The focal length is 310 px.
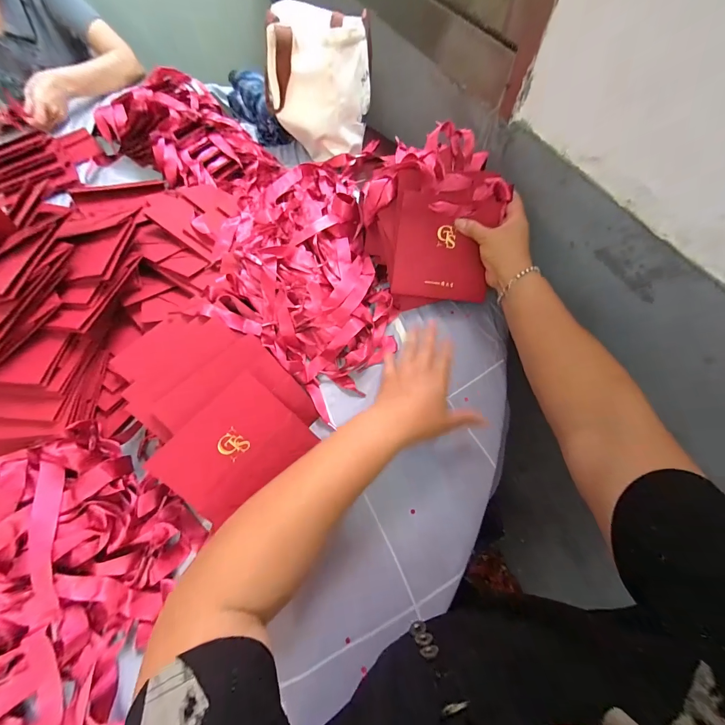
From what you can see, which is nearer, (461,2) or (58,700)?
(58,700)

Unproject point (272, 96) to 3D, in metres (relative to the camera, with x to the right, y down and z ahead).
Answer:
(-0.167, -0.491, 0.578)

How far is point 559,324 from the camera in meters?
0.351

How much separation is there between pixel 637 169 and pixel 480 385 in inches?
10.90

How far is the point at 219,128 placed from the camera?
0.609 m

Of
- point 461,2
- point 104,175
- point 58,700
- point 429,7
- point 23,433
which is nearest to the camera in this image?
point 58,700

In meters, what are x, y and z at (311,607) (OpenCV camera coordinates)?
(-0.052, 0.252, 0.322)

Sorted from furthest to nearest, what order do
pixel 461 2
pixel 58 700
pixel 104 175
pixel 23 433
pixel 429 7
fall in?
pixel 104 175 > pixel 429 7 > pixel 461 2 > pixel 23 433 > pixel 58 700

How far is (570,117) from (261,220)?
1.506 feet

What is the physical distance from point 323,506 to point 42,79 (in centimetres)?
108.9

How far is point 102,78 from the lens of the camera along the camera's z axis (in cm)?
77.3

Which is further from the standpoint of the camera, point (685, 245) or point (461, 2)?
point (461, 2)

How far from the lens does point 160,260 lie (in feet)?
1.509

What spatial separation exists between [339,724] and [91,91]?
1.252 meters

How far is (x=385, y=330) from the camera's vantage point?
0.469 m

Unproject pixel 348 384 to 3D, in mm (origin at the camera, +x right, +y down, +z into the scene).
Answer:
(-20, 31, 430)

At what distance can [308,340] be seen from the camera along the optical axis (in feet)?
1.468

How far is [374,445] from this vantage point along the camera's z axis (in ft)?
1.008

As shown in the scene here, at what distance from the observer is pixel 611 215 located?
35.2 centimetres

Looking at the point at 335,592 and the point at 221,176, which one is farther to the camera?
the point at 221,176

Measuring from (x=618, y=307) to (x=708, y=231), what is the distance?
0.371 ft

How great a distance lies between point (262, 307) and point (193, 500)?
9.90 inches

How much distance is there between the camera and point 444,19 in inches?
20.92
